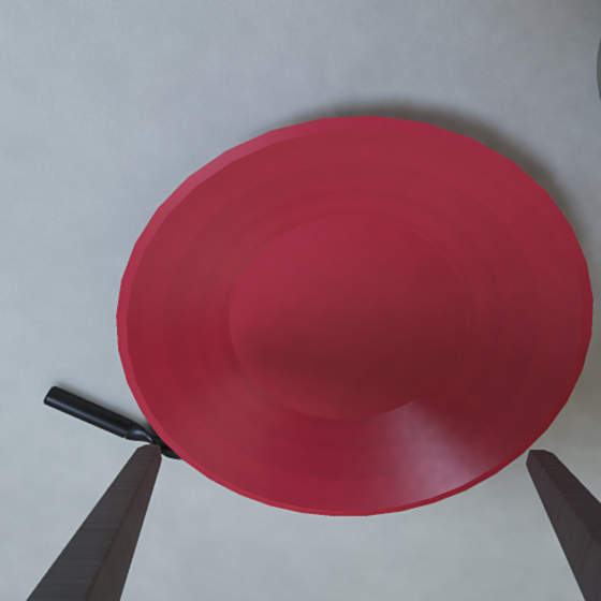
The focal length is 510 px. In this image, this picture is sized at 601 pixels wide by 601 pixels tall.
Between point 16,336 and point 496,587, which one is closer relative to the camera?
point 16,336

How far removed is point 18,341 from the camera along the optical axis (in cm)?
18.2

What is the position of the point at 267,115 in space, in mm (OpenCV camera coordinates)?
(-9, -52, 143)

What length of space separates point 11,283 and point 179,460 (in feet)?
0.31

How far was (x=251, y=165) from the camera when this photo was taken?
13.0 cm

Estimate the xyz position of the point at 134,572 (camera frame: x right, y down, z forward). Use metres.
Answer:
(-0.080, 0.131, 0.245)

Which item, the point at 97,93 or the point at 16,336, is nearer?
the point at 97,93

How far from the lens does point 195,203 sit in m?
0.14

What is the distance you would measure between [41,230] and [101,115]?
4.3cm

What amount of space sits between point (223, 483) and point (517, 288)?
0.12 m

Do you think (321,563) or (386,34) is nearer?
(386,34)

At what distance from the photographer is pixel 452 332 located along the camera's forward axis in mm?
171

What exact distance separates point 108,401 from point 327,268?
10.1 cm

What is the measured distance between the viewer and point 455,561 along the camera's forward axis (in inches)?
9.25

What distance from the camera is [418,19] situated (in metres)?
0.13

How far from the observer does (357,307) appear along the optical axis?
0.17 m

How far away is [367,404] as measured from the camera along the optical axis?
0.19m
